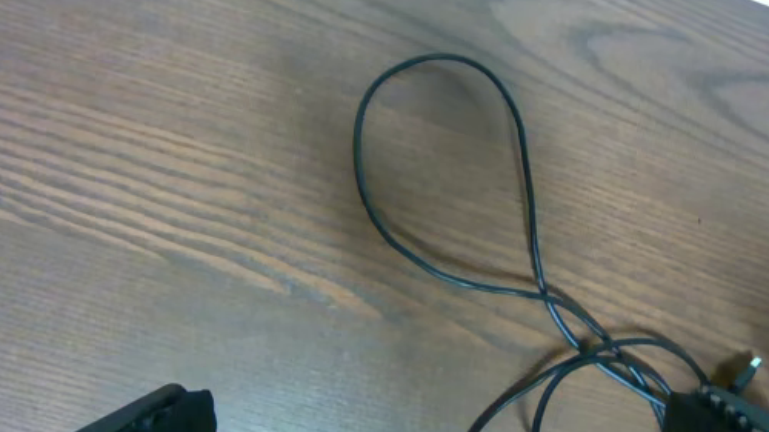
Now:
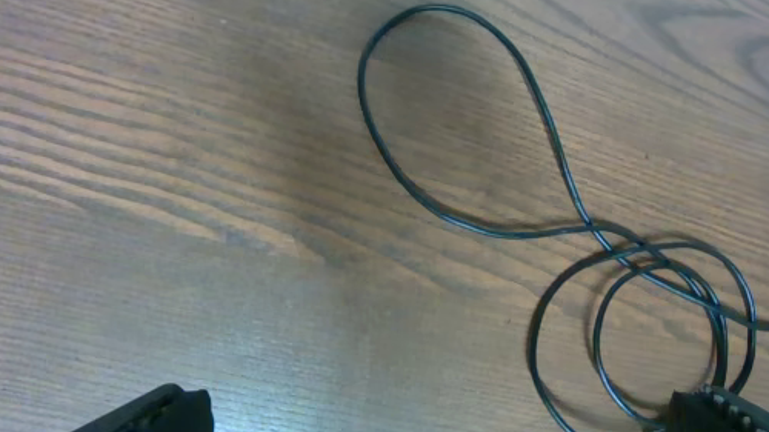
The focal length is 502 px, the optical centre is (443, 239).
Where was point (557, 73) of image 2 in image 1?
[609, 137]
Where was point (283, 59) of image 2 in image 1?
[351, 124]
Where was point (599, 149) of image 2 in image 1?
[650, 212]
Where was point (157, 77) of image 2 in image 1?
[238, 141]
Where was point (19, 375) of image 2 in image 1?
[100, 413]
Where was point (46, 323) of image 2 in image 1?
[127, 365]
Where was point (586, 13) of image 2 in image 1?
[638, 80]
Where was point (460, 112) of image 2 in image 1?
[514, 175]
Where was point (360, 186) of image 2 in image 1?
[417, 245]
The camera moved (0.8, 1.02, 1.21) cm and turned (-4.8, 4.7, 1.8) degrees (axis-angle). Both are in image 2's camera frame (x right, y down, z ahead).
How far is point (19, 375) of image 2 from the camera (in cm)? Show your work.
Same point in image 1: (100, 413)
Lens distortion: small
Corrected for the turn = (100, 413) rotated by (4.8, -4.7, -1.8) degrees = (52, 388)
Disparity in x = 52 - 19 = 33 px
Pixels from centre = 52 - 443 = -391 px
Depth = (focal length * move right - pixels from centre * move ahead) / disparity = (502 * 0.8 - (-391) * 1.21) / 33 = (401.6 - (-473.11)) / 33 = 874.71 / 33 = 26.5 cm
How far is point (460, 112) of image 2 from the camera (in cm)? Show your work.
Same point in image 1: (514, 175)
Lens distortion: small
Corrected for the turn = (514, 175) rotated by (4.8, -4.7, -1.8) degrees = (470, 131)
Disparity in y = 131 - 112 = 19 px
Pixels from centre = 131 - 239 = -108 px
Depth = (focal length * move down - pixels from centre * move ahead) / disparity = (502 * 1.02 - (-108) * 1.21) / 19 = (512.04 - (-130.68)) / 19 = 642.72 / 19 = 33.8 cm
